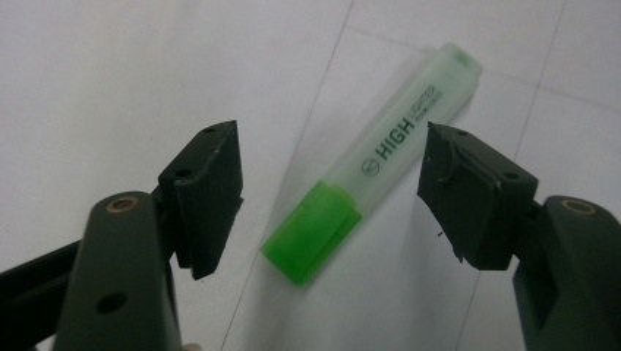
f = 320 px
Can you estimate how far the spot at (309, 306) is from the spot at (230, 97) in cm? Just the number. 10.3
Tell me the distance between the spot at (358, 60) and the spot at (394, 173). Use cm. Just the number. 5.7
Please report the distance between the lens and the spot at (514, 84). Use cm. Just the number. 14.2
